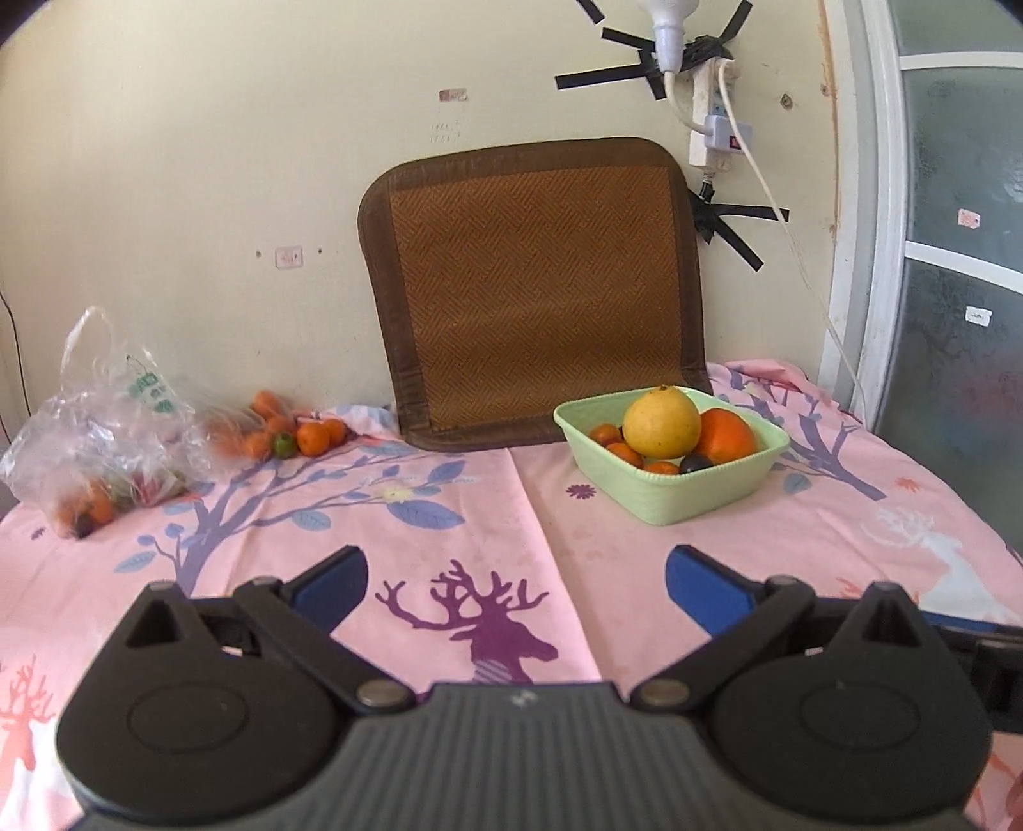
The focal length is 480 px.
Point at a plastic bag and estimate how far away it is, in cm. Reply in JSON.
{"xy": [119, 442], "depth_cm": 37.1}
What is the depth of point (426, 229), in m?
0.479
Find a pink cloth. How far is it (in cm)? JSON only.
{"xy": [513, 532], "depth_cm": 35.5}
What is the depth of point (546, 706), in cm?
5.6
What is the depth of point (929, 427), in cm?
47.0
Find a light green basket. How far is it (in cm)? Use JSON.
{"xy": [662, 500], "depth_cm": 33.7}
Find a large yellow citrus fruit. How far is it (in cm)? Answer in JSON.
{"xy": [662, 419], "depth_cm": 36.2}
